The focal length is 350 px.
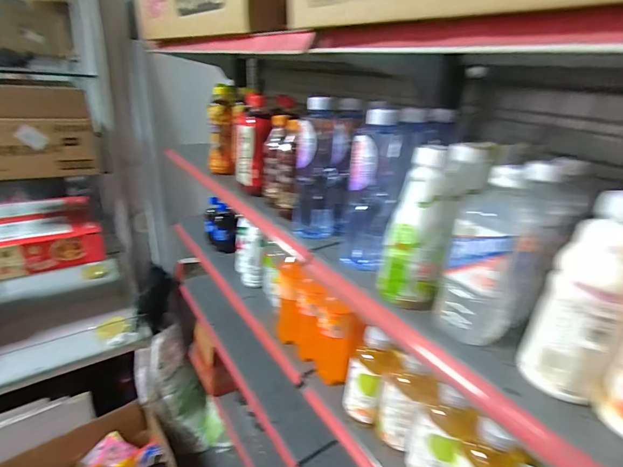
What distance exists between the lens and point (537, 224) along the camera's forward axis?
0.370m

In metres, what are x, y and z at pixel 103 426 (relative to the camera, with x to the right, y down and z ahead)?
(-0.852, 0.792, 1.450)

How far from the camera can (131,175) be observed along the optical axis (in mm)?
1398

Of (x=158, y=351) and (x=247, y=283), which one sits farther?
(x=158, y=351)

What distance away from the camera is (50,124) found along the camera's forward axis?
45.24 inches

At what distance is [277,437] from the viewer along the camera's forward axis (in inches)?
35.00

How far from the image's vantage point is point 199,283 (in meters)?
1.419

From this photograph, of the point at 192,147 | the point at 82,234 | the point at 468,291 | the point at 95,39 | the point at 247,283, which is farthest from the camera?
the point at 192,147

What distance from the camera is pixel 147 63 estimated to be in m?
1.356

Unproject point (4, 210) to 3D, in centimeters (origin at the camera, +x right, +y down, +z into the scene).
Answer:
(-113.1, -8.4, 130.7)

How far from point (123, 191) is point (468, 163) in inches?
53.68

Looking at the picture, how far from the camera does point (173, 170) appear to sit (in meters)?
1.441

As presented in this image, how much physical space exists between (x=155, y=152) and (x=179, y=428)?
1.152 metres

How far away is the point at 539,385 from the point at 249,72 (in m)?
1.323

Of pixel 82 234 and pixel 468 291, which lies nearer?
pixel 468 291

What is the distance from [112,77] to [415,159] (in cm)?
128.6

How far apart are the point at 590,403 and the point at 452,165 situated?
276 mm

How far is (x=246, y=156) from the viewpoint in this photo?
792mm

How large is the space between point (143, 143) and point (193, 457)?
133.1 cm

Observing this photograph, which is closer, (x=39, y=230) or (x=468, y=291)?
(x=468, y=291)

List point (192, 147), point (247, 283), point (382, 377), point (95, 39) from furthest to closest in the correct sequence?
point (192, 147) → point (95, 39) → point (247, 283) → point (382, 377)

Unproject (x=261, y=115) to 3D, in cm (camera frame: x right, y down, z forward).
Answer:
(-10.6, -25.1, 75.3)

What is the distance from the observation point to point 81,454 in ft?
4.646
